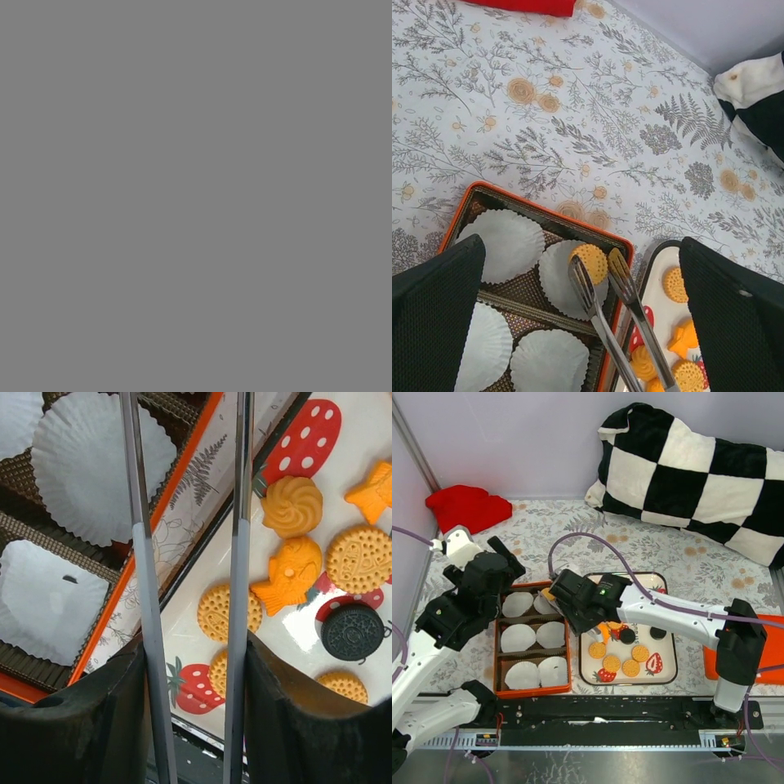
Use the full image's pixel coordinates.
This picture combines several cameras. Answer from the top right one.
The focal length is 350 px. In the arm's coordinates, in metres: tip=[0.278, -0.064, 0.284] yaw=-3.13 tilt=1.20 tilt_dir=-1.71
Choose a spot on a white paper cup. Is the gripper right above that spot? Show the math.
White paper cup: pixel (558, 286)
Where the gripper would land: (497, 283)
Gap right in the picture ≈ 0.072 m
Gap up in the picture ≈ 0.000 m
Picture right, in the arm's axes = (cos(yaw), sin(yaw)) = (cos(-3.13), sin(-3.13)) = (-1.000, -0.012)
Picture up, in the arm's axes = (-sin(yaw), cos(yaw)) = (0.012, -1.000)
Move = gap right · picture right + gap up · picture up = 0.072 · (-1.000, -0.012) + 0.000 · (0.012, -1.000) = (-0.072, -0.001) m
Goal = tip + move = (0.278, -0.064) + (-0.072, -0.001) = (0.206, -0.065) m
Distance to move = √((-0.072)² + (-0.001)²) = 0.072 m
Lined up (within 0.02 m)? 0.072 ≥ 0.02, so no
